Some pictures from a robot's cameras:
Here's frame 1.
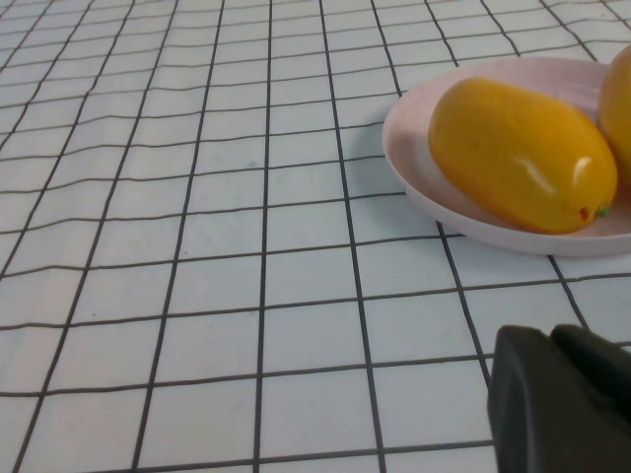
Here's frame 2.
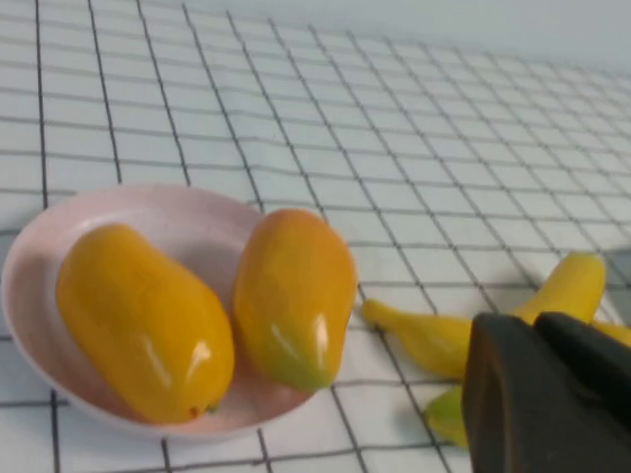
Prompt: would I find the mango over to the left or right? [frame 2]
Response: Left

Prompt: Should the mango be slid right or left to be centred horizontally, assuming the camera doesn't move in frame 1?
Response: Left

